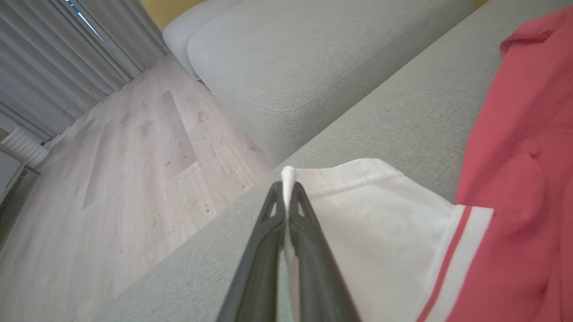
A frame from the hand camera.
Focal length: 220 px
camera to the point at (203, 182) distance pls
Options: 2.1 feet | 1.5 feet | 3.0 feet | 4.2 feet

3.0 feet

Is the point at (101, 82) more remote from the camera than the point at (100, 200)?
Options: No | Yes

Yes

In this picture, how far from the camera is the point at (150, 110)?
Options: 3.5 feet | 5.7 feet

5.7 feet

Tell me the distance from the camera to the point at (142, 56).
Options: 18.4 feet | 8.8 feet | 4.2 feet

8.8 feet

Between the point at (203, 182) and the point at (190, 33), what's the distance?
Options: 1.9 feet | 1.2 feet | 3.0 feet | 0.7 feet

3.0 feet

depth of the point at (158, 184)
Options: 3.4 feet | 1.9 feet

3.4 feet

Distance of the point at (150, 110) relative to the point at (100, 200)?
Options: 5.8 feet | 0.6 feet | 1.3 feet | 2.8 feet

2.8 feet

